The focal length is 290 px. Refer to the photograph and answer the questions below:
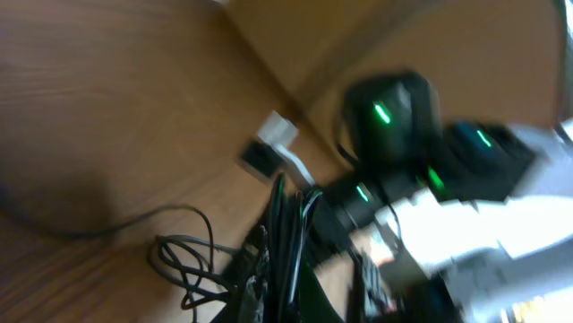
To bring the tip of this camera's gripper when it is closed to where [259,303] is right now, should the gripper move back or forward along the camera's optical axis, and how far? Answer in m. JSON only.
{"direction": "back", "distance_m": 0.033}

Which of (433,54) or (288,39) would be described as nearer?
(433,54)

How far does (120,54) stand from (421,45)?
0.70 meters

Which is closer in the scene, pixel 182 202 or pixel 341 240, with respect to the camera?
pixel 341 240

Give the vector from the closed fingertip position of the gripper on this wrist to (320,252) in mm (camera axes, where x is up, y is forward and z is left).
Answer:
(-38, 137, -28)

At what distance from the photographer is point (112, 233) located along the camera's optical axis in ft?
0.85

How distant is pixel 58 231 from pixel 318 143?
2.279 ft

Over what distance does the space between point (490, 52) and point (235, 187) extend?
0.72 metres

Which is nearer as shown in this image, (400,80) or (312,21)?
(400,80)

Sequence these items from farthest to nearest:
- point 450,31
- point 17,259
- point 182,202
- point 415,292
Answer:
point 450,31 → point 415,292 → point 182,202 → point 17,259

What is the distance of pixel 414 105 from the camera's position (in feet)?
0.76

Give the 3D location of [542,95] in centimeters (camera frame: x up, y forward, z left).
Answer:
(16.6, 71.9, -63.8)

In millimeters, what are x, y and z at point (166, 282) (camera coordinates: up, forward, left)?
(-113, 272, 113)

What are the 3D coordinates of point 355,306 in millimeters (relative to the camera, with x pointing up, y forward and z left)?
(-250, 502, -120)

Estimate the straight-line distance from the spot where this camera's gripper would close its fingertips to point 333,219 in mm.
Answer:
150

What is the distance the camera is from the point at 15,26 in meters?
0.30

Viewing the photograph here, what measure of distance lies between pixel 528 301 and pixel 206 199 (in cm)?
41.6

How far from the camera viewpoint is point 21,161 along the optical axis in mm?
235

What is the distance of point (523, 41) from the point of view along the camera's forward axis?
0.69 metres

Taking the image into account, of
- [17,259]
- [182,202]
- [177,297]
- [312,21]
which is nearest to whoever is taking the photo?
[17,259]

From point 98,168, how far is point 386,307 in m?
0.46

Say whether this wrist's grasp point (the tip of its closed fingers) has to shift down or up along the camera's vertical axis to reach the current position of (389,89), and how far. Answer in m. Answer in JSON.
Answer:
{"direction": "up", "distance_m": 0.090}

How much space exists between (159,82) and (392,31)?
61.3 cm

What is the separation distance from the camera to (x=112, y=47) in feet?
1.31

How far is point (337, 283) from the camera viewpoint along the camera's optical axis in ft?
1.65

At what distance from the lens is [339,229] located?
0.784 ft

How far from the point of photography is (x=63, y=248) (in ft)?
0.74
